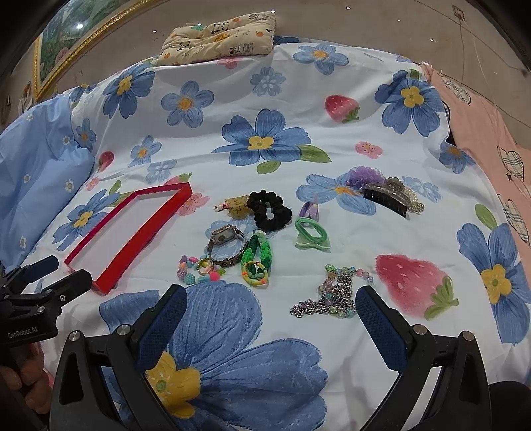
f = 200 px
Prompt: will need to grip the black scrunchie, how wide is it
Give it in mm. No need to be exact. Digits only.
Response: 50

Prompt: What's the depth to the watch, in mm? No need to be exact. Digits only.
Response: 296

